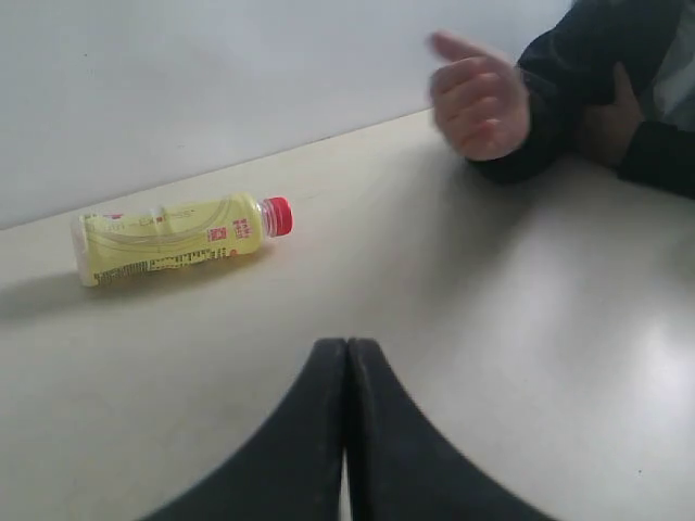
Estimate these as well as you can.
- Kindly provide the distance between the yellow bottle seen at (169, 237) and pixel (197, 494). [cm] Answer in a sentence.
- distance from the yellow bottle seen at (169, 237) to pixel (197, 494) is roughly 44.2 centimetres
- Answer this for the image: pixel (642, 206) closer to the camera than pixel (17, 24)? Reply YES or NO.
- NO.
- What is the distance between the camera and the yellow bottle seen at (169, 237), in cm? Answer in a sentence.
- The yellow bottle seen at (169, 237) is at a depth of 48.1 centimetres.
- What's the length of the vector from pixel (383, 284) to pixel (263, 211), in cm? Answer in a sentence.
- The Euclidean distance from pixel (383, 284) to pixel (263, 211) measures 14.0 centimetres.
